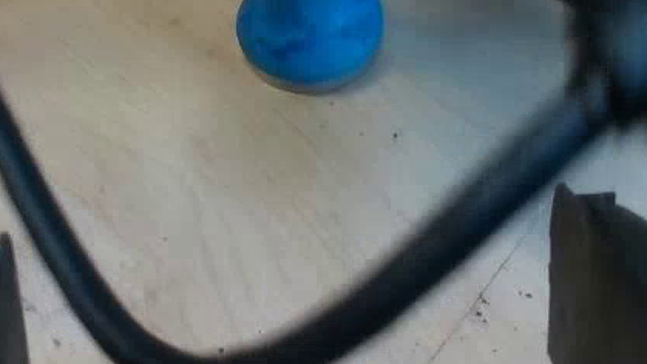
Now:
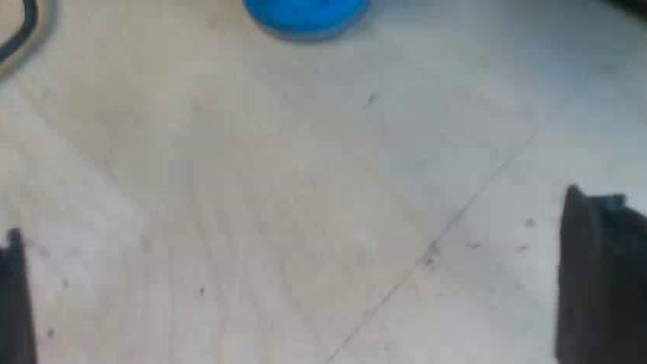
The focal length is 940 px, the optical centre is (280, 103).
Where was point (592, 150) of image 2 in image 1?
[637, 192]
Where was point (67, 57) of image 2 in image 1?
[46, 87]
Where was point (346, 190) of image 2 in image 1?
[376, 234]
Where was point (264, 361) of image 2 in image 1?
out of view
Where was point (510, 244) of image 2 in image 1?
hidden
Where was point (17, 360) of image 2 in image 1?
on the gripper
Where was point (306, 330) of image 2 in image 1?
out of view
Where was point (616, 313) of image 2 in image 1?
on the gripper
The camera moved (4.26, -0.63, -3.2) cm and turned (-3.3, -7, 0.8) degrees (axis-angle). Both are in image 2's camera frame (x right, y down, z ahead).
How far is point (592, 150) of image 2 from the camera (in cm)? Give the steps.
Same point in image 1: (637, 192)
Lens distortion: small
Corrected for the turn = (637, 192) rotated by (3.3, 7, -0.8) degrees = (775, 135)
Disparity in x = 775 - 592 = 183 px
Pixels from centre = 775 - 280 = 495 px
Depth = (focal length * move right - pixels from centre * move ahead) / disparity = (940 * 4.26 - 495 * (-3.2)) / 183 = (4004.4 - (-1584)) / 183 = 5588.4 / 183 = 30.5 cm
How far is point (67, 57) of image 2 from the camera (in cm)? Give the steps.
Same point in image 1: (46, 87)
Lens distortion: small
Corrected for the turn = (46, 87) rotated by (3.3, 7, -0.8) degrees = (164, 36)
Disparity in x = 164 - 67 = 97 px
Pixels from centre = 164 - 280 = -116 px
Depth = (focal length * move right - pixels from centre * move ahead) / disparity = (940 * 4.26 - (-116) * (-3.2)) / 97 = (4004.4 - 371.2) / 97 = 3633.2 / 97 = 37.5 cm
